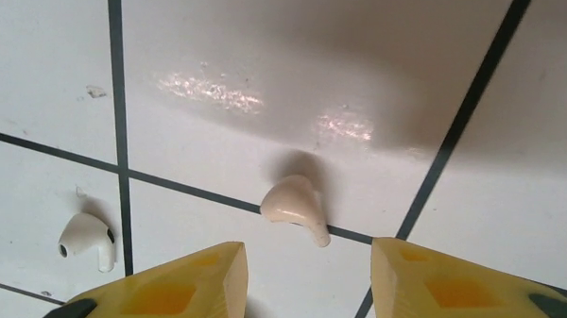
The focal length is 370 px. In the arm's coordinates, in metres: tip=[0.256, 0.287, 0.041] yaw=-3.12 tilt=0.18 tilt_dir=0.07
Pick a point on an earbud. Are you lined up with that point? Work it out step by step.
Earbud: at (86, 231)
Going straight down, the gripper lands at: (319, 204)
Gap right in the image ≈ -0.089 m
Gap up in the image ≈ -0.026 m
Image right, in the arm's axes = (cos(yaw), sin(yaw)) = (cos(-3.12), sin(-3.12)) = (-1.000, -0.022)
Image up, in the arm's axes = (-sin(yaw), cos(yaw)) = (0.022, -1.000)
Move = gap right × image right + gap up × image up = -0.089 × (-1.000, -0.022) + (-0.026) × (0.022, -1.000) = (0.088, 0.028) m
New position = tip + move = (0.256, 0.287) + (0.088, 0.028) = (0.344, 0.315) m
Distance to move = √(0.088² + 0.028²) = 0.092 m
Lined up (within 0.02 m)? 0.092 ≥ 0.02, so no
